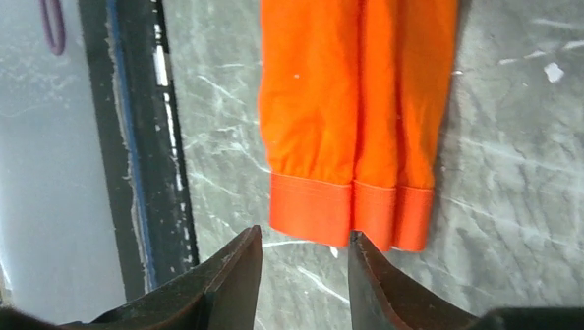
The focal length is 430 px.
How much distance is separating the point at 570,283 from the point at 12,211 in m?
0.697

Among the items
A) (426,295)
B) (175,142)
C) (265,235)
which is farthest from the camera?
(175,142)

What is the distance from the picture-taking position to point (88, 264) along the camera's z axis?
1.536 feet

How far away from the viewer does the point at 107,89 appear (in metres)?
0.395

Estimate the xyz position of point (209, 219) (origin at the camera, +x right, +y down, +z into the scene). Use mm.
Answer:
(-61, 41, 322)

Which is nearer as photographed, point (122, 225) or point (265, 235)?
point (265, 235)

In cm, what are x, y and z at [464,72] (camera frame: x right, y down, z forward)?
(7.7, -4.1, 18.7)

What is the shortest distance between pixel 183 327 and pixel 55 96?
484 millimetres

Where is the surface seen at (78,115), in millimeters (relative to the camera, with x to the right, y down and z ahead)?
(-215, -49, 445)

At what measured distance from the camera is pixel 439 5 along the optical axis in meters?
0.177

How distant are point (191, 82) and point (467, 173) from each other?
0.696ft

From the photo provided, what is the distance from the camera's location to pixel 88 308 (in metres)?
0.486

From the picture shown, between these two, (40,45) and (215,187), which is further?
(40,45)

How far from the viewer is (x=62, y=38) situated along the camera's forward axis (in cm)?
44.6

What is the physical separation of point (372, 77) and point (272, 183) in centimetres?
7.8

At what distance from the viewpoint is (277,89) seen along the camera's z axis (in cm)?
21.8

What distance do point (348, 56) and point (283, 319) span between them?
0.587 feet

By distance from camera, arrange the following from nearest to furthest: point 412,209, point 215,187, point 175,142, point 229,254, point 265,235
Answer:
point 229,254 < point 412,209 < point 265,235 < point 215,187 < point 175,142

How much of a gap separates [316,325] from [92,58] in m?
0.316

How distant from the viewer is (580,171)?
0.159 metres

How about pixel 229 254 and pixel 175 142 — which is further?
pixel 175 142

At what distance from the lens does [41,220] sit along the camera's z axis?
554 mm

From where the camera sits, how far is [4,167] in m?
0.631
